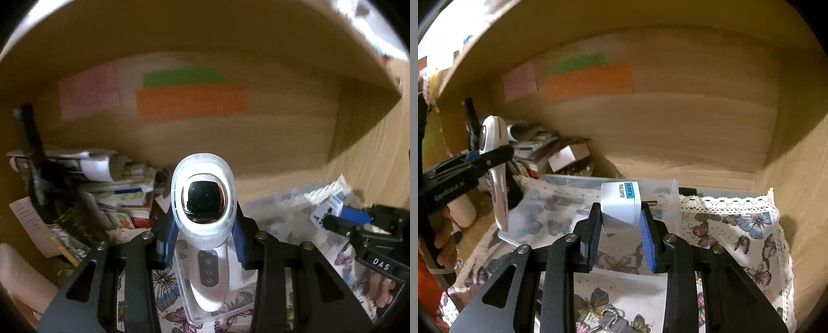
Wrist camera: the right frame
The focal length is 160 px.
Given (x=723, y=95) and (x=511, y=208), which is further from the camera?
(x=511, y=208)

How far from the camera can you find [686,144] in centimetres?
30.5

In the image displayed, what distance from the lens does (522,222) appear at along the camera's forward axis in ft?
0.93

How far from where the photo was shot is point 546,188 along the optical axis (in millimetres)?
333

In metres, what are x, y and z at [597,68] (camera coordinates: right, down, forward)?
(-0.042, -0.202, 0.265)

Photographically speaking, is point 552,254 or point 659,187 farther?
point 659,187

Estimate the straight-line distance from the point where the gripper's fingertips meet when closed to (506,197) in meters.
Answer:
0.14

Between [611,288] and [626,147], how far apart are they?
28.0 centimetres

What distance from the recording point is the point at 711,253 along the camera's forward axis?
2.46 inches

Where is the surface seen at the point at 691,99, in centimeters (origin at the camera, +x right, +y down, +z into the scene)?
(13.5, -13.1, 25.1)

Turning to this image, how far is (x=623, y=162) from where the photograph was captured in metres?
0.38

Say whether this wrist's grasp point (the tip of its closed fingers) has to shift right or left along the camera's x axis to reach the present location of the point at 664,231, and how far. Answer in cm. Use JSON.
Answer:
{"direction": "right", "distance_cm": 2.6}

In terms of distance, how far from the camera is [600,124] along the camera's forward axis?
337mm

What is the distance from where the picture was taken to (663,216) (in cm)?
27.8

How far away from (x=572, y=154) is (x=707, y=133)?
279 millimetres

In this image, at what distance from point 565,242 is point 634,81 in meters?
0.28

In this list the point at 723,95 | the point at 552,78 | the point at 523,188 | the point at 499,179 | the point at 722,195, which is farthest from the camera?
the point at 523,188

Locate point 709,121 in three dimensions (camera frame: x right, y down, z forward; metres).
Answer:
(0.176, -0.096, 0.262)

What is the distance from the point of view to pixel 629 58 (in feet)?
0.79

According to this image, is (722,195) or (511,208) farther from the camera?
(511,208)

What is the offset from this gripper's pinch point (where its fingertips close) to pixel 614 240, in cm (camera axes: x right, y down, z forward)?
(-0.8, 8.2, 11.8)

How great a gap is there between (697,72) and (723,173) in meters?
0.23

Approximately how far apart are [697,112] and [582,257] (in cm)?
29.8

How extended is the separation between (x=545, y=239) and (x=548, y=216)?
0.191 ft

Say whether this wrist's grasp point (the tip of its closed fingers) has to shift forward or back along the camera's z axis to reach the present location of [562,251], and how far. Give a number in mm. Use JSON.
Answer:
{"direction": "back", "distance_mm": 62}

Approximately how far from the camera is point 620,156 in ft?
1.22

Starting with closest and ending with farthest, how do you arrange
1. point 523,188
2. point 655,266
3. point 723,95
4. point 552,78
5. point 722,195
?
point 655,266
point 723,95
point 722,195
point 552,78
point 523,188
